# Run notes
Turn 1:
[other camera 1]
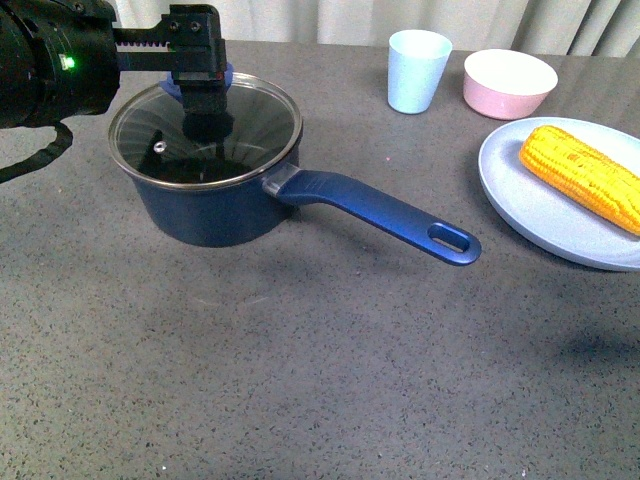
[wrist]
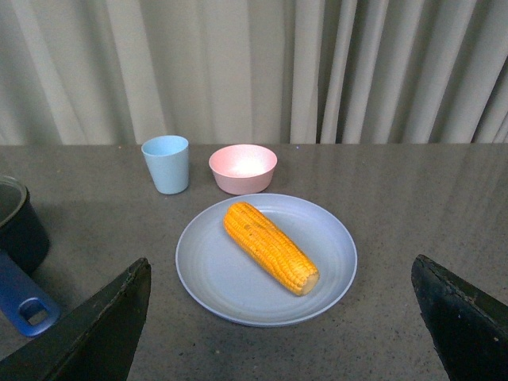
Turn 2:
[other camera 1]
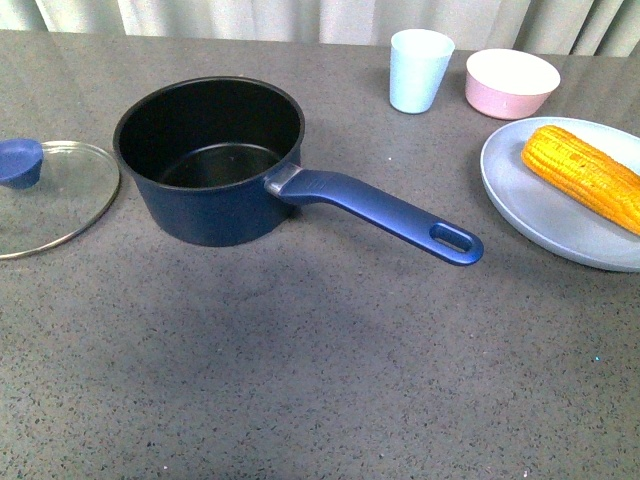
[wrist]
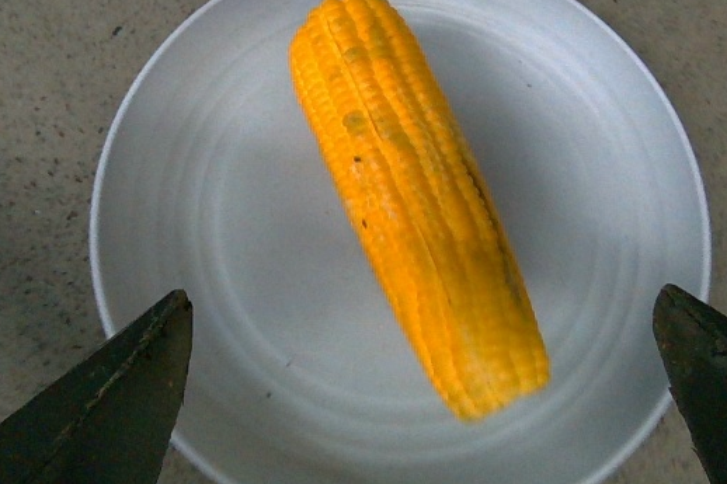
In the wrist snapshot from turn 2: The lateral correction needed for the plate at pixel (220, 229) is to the left.
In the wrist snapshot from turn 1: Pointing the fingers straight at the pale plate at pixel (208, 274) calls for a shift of 0.065 m to the left and 0.209 m down.
